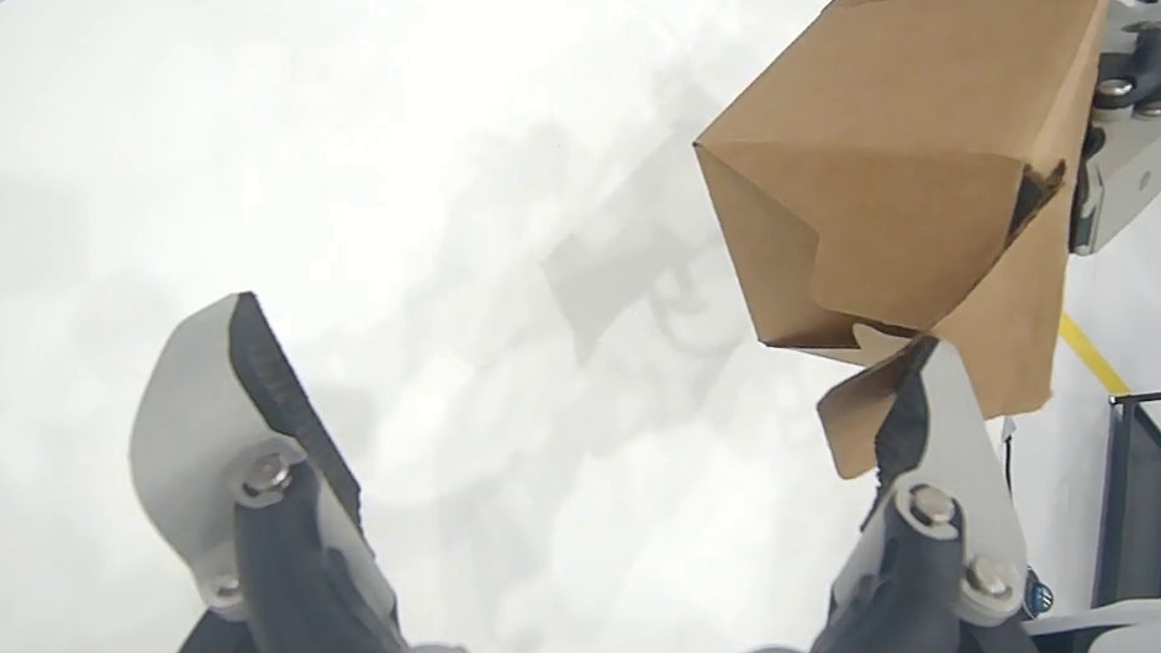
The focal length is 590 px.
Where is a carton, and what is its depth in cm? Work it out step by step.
Location: (895, 172)
Opposite edges: (701, 166), (1069, 222)
Size in pixels = √((1069 − 701)² + (222 − 166)²) = 372 px
True size ≈ 8.2 cm
Distance from the camera = focal length × true size / size in pixels = 590 × 8.2 / 372 = 13.0 cm
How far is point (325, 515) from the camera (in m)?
0.078
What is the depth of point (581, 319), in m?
0.281
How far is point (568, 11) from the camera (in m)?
0.316
